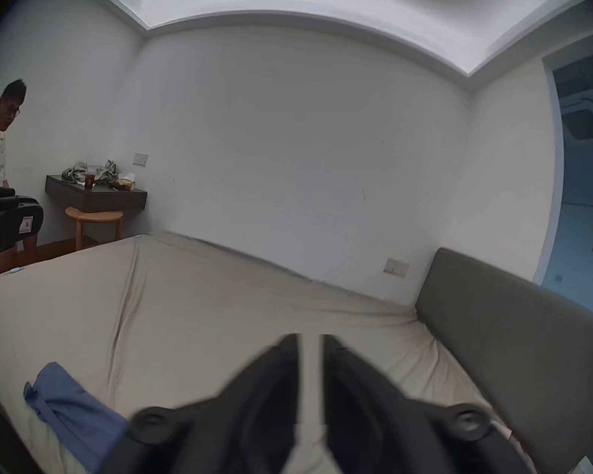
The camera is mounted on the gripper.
1. Is the spot at column 359, row 252 further away from the camera than the spot at column 226, row 423?
A. No
B. Yes
B
2. Estimate how far from the lens the spot at column 243, row 133 is.
A. 4.4 ft
B. 3.1 ft
A
3. At what distance from the camera does the spot at column 269, row 97 appear?
A. 1.4 ft
B. 2.4 ft
C. 4.3 ft
C
4. Distance to the spot at column 444, row 114 exceeds distance to the spot at column 365, row 321 by how much?
A. 1.8 ft
B. 1.0 ft
C. 0.6 ft
D. 0.3 ft
C
5. What distance is the spot at column 306, row 108 from the camera at?
A. 1.5 ft
B. 0.9 ft
C. 4.2 ft
D. 2.5 ft
C
